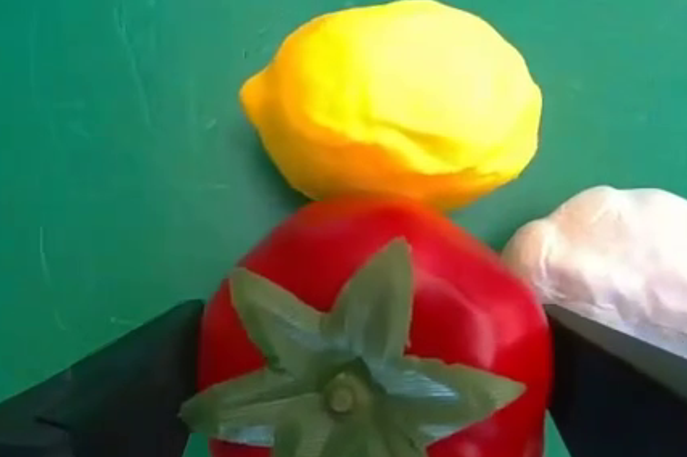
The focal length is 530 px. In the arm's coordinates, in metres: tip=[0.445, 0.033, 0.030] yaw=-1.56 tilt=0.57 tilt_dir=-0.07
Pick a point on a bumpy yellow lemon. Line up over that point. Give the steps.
Bumpy yellow lemon: pixel (396, 97)
Going straight down, the gripper lands at: (376, 325)
Gap right in the image ≈ 0.003 m
Gap up in the image ≈ 0.045 m
Image right, in the arm's axes = (cos(yaw), sin(yaw)) = (cos(-1.56), sin(-1.56)) = (0.011, -1.000)
Image up, in the arm's axes = (-sin(yaw), cos(yaw)) = (1.000, 0.011)
Move = gap right · image right + gap up · image up = 0.003 · (0.011, -1.000) + 0.045 · (1.000, 0.011) = (0.045, -0.003) m
Goal = tip + move = (0.445, 0.033) + (0.045, -0.003) = (0.490, 0.030) m
Length of the move = √(0.045² + (-0.003)²) = 0.045 m
Already lined up (within 0.02 m)? 0.045 ≥ 0.02, so no
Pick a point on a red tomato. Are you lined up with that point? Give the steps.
Red tomato: pixel (370, 370)
Going straight down, the gripper lands at: (376, 325)
Gap right in the image ≈ -0.006 m
Gap up in the image ≈ -0.008 m
Image right, in the arm's axes = (cos(yaw), sin(yaw)) = (cos(-1.56), sin(-1.56)) = (0.011, -1.000)
Image up, in the arm's axes = (-sin(yaw), cos(yaw)) = (1.000, 0.011)
Move = gap right · image right + gap up · image up = -0.006 · (0.011, -1.000) + (-0.008) · (1.000, 0.011) = (-0.008, 0.006) m
Goal = tip + move = (0.445, 0.033) + (-0.008, 0.006) = (0.437, 0.039) m
Length of the move = √((-0.008)² + 0.006²) = 0.010 m
Lined up (within 0.02 m)? 0.010 < 0.02, so yes
